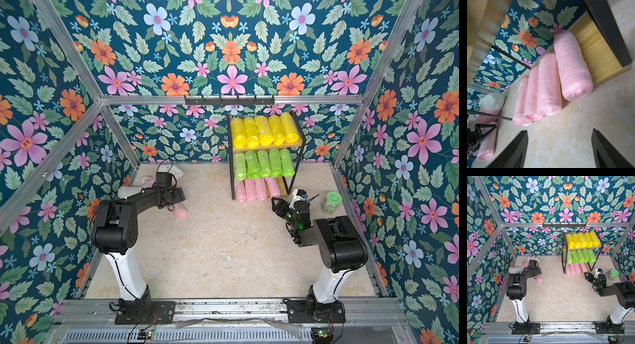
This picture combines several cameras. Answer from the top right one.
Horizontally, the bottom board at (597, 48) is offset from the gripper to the right.
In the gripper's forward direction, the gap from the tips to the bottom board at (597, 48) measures 5.1 in.
